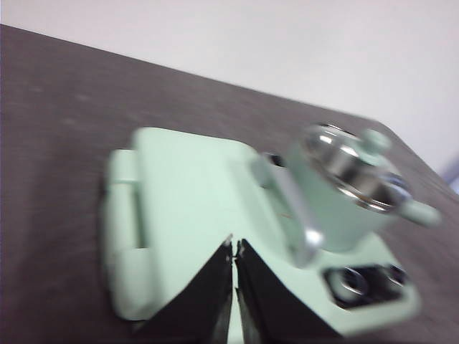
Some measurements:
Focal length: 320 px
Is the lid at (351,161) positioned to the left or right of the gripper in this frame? right
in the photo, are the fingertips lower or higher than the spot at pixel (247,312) higher
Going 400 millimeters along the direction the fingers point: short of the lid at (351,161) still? no
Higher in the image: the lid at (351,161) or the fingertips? the lid at (351,161)
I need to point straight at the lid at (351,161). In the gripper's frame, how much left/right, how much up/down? right by 138 millimeters, then down by 53 millimeters
